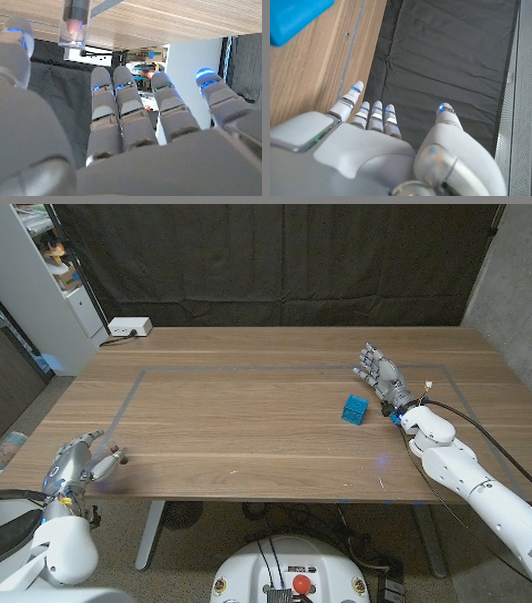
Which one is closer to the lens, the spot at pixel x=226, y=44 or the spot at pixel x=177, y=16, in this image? spot at pixel x=177, y=16
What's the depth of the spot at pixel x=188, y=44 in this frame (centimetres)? 187.1
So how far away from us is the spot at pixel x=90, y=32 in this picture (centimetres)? 52.9
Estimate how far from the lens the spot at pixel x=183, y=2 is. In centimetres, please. 30.3
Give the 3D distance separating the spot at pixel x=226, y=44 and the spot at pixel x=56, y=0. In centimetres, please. 182.0
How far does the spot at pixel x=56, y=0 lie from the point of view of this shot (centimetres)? 33.1
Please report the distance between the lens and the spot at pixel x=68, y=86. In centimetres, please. 87.8
